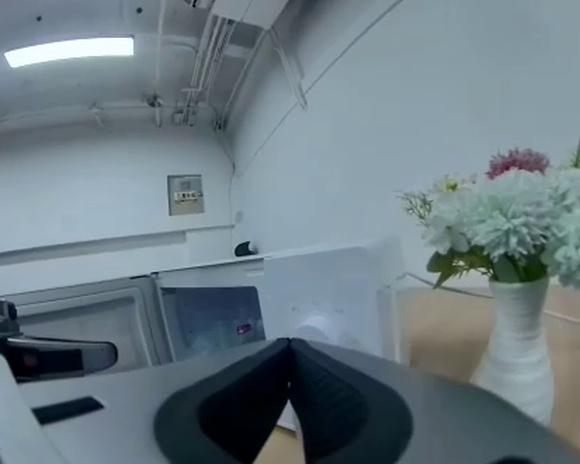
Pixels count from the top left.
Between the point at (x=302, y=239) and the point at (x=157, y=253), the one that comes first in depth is the point at (x=302, y=239).
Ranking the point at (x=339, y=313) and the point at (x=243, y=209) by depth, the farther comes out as the point at (x=243, y=209).
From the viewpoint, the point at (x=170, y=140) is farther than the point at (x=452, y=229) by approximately 2.5 meters.
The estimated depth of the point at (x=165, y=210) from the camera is 2.5 meters.
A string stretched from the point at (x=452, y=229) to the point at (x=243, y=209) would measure 2.7 meters.
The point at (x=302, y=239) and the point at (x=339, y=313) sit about 1.5 meters from each other.
